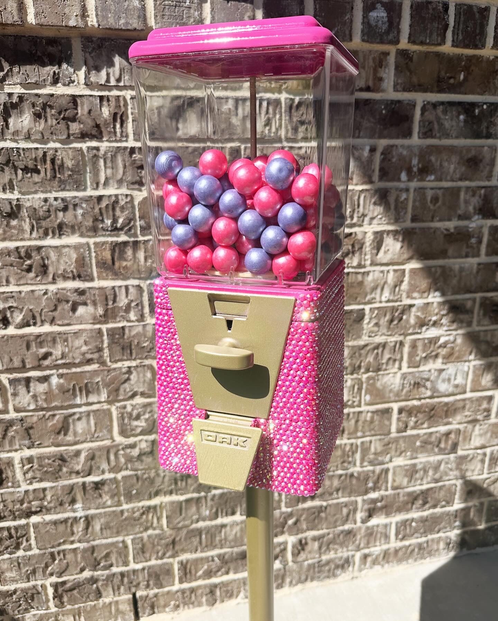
The brick near 82,387 has a depth from the camera of 96.2 cm.
In camera coordinates, the pink plastic lid near 238,38 has a depth of 61.4 cm.
Measured from the camera, the point at 85,433 is 98.4 cm away.
Of the point at 1,406 and the gold metal front plate near 232,348, the one with the larger depth is the point at 1,406.
The embossed logo near 224,439 is at a depth of 68.5 cm.
Relative to the camera, the point at 433,88 sits at a depth of 93.5 cm.
